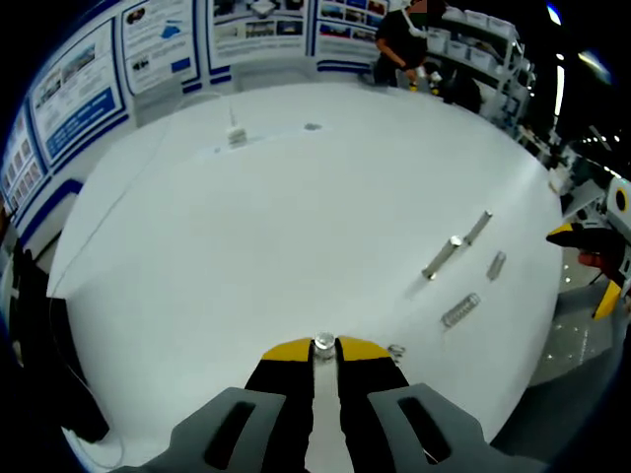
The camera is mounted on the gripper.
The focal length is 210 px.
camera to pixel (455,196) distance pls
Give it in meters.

Pixel (455,196) sits about 0.300m away.

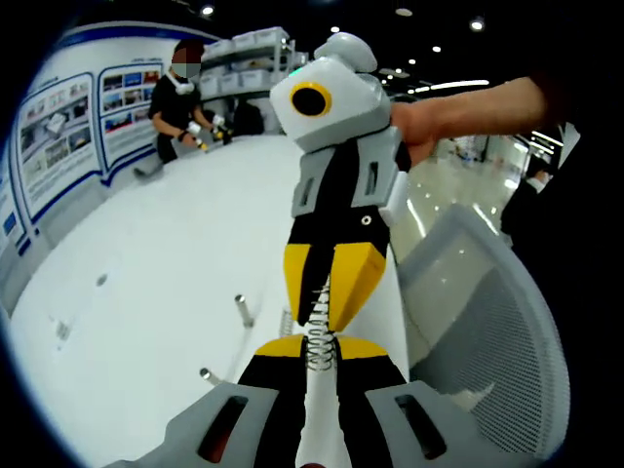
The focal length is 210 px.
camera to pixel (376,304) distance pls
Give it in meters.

Pixel (376,304) sits about 0.295m away.

